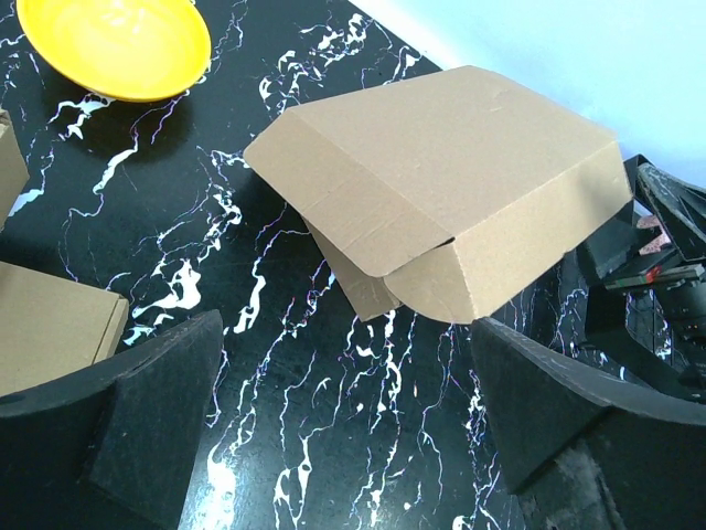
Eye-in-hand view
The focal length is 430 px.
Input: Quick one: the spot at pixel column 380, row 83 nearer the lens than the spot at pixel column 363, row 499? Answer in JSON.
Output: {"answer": false}
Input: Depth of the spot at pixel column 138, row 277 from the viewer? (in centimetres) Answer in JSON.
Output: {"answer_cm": 31.8}
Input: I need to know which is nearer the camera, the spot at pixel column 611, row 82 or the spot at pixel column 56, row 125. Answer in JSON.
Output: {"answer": "spot at pixel column 56, row 125"}
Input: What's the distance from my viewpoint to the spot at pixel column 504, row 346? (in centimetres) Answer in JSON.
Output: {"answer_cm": 11.8}
